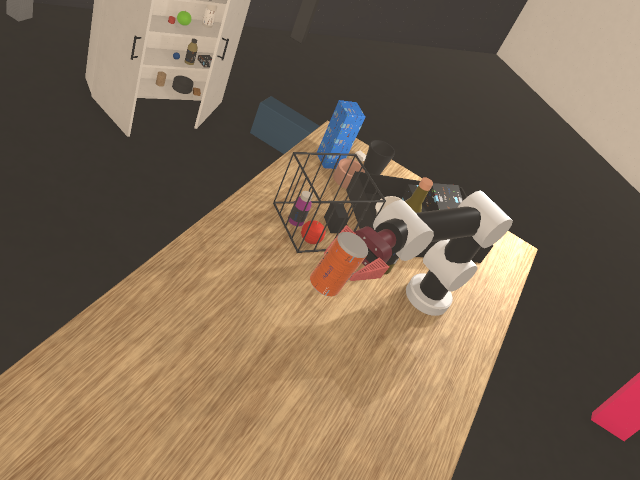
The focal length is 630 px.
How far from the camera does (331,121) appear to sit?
192.5 centimetres

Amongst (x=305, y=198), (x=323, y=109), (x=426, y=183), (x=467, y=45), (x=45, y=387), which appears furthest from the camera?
(x=467, y=45)

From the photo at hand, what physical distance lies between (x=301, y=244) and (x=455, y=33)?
4.47 m

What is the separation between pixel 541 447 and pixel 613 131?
10.473 feet

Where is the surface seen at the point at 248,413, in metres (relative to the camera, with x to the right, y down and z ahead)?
(-0.143, 0.347, 1.269)

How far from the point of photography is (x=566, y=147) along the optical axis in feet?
16.42

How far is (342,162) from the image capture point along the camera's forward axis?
1.95 meters

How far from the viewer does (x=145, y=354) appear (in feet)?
4.21

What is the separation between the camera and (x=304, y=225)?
167.3cm

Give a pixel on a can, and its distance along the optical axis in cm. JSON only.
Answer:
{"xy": [338, 264], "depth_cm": 118.3}

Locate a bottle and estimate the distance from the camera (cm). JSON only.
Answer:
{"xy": [300, 209], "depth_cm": 168.8}

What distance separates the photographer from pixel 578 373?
123.85 inches

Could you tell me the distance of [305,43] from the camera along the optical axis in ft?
15.48

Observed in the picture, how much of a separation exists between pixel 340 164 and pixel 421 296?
1.676 feet

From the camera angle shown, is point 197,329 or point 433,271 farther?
point 433,271

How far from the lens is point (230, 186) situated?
3.25m

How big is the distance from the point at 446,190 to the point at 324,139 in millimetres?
408

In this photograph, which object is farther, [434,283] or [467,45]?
[467,45]

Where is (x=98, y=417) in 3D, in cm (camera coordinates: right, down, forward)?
(-40.4, 32.4, 115.7)
